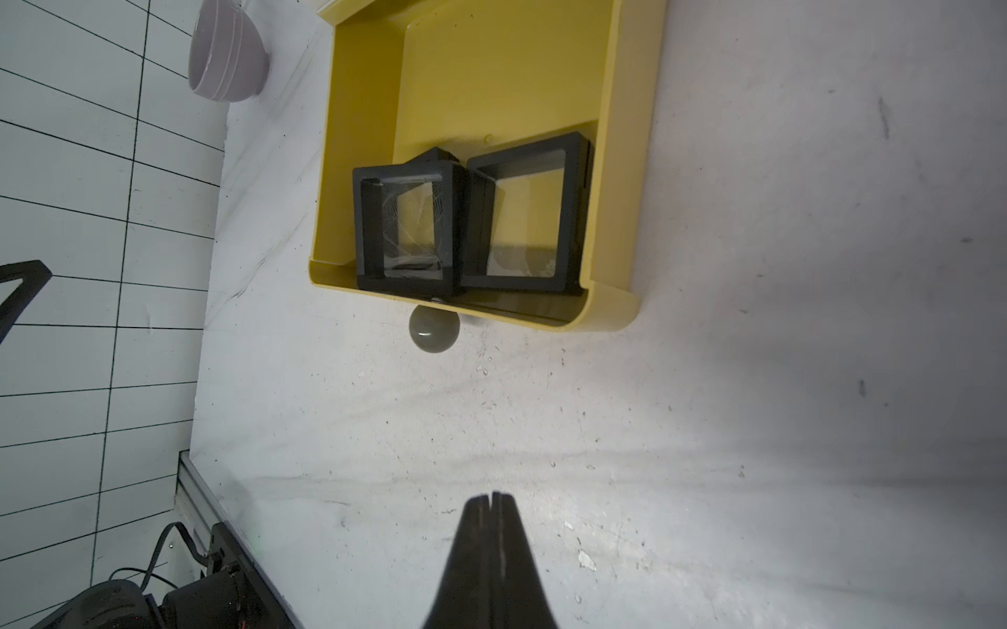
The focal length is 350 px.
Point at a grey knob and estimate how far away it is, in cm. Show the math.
Position in the image: (433, 328)
Endpoints: (408, 325), (458, 336)
Span in pixels = √((458 − 408)² + (336 − 325)²) = 51 px
Physical span ≈ 2.8 cm
Depth = focal length × physical span ÷ span in pixels = 350 × 2.8 ÷ 51 = 19.2 cm
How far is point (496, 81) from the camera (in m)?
0.215
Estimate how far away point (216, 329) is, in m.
0.513
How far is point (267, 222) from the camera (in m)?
0.427
